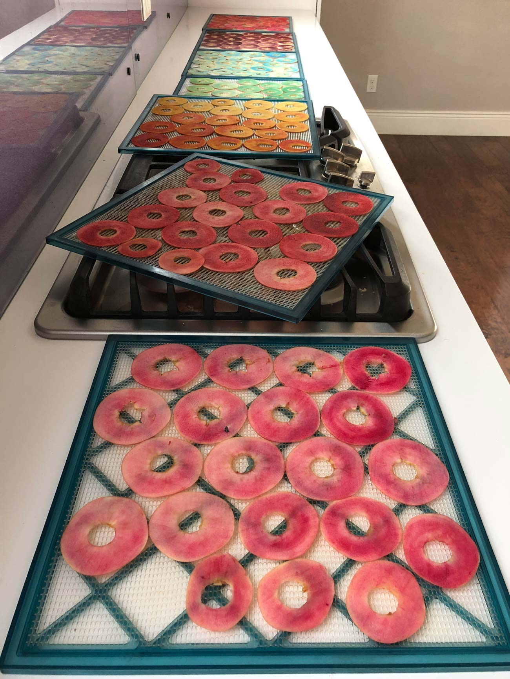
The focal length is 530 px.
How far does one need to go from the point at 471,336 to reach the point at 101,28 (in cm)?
103

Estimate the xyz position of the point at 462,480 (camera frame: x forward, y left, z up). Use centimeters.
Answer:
(50, -19, -13)

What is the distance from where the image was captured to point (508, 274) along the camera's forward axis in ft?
7.54

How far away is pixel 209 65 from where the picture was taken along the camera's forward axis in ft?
5.49

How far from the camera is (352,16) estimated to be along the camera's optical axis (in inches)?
124

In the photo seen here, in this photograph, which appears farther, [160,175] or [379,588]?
[160,175]

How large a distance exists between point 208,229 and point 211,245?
0.05m

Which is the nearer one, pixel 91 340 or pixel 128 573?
pixel 128 573

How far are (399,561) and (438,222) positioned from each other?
2512 mm

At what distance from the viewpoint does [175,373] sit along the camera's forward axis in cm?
60

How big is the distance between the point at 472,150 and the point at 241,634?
365 centimetres

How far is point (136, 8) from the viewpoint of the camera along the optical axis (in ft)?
4.77

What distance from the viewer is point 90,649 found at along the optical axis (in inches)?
14.9

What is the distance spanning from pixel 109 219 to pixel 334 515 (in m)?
0.55

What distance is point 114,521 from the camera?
1.49ft

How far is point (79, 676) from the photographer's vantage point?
0.38 m

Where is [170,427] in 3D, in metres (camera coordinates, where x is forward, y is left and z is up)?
(0.54, 0.09, -0.09)

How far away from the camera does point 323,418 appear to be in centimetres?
55

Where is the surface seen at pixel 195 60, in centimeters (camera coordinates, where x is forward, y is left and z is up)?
(173, 19, 91)

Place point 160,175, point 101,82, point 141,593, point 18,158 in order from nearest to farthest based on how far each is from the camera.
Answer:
point 141,593 → point 18,158 → point 160,175 → point 101,82

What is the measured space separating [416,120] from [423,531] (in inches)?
143

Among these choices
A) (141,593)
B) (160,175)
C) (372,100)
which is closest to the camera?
(141,593)

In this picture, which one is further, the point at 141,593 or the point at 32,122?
the point at 32,122
